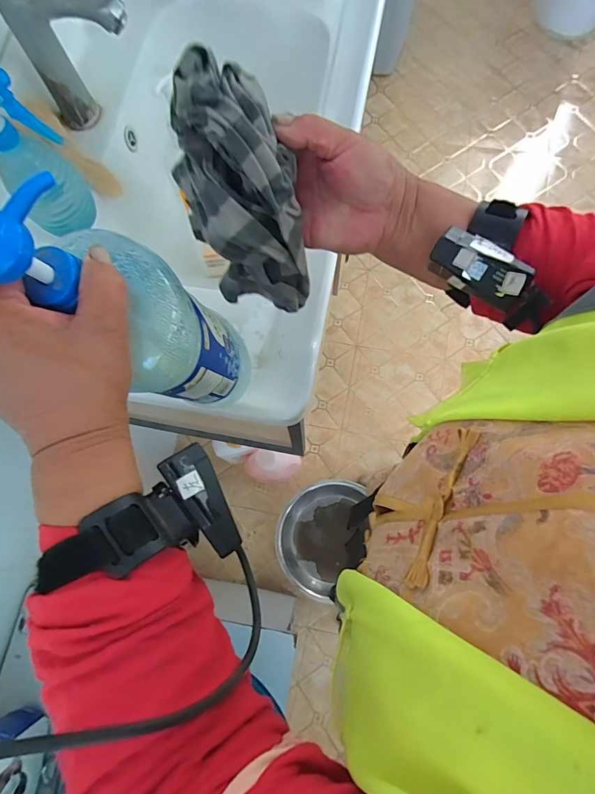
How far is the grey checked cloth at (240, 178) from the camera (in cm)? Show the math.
Edges: (204, 46), (232, 303)
Actual span ≈ 20.1 cm
Span in pixels = √((232 - 204)² + (303 - 46)²) = 259 px
Focal length ≈ 400 px
Distance from the camera = focal length × actual span / span in pixels = 400 × 20.1 / 259 = 31.0 cm
